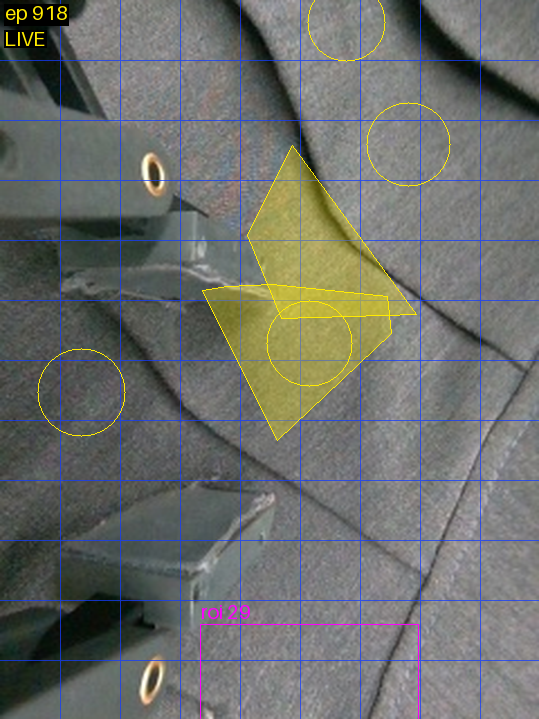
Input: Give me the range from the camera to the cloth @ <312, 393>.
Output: Roughly 12.7 cm.
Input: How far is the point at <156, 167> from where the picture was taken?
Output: About 6.7 cm.
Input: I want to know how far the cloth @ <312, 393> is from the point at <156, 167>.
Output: It's about 7.4 cm.
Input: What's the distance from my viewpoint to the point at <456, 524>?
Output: Looks like 14.3 cm.
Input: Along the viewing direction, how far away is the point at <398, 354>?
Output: Roughly 14.1 cm.
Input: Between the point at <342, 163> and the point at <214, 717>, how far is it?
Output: About 14.2 cm, straight-line.
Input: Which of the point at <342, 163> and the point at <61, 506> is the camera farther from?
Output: The point at <342, 163> is farther.
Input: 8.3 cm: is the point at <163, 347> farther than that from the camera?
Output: yes
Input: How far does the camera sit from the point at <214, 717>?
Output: 10.0 cm, roughly.
